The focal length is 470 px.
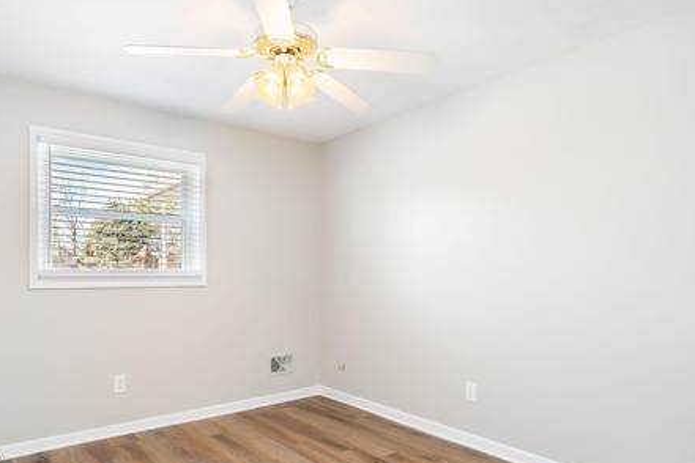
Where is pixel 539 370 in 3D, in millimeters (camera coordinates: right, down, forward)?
(1100, 811, 2710)

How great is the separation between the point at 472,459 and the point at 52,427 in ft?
8.72

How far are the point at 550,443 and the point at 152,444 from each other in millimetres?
2452

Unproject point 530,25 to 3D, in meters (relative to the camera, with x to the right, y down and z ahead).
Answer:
(0.89, -1.00, 2.45)

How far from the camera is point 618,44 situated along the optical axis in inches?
99.7

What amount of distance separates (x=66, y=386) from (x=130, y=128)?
182 centimetres

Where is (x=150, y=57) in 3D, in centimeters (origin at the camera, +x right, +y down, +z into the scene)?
(-110, -96, 263)

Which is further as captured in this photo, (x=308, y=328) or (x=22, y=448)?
(x=308, y=328)

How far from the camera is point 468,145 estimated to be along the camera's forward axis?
319cm

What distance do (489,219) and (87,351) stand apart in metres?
2.78

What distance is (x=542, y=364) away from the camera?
2697 mm

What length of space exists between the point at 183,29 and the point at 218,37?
17 centimetres

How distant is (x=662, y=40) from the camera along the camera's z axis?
2.38m

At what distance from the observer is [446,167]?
3.32m

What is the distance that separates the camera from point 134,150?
3328 millimetres

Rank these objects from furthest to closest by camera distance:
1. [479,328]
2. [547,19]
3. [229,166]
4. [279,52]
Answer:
[229,166] → [479,328] → [547,19] → [279,52]

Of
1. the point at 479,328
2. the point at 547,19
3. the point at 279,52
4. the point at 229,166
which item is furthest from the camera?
the point at 229,166

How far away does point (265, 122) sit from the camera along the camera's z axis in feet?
12.5

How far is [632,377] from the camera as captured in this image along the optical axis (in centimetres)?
235

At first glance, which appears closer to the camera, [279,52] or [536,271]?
[279,52]

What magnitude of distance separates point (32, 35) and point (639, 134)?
3.06 m

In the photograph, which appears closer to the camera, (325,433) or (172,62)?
(172,62)

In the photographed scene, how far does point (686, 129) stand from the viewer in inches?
89.8
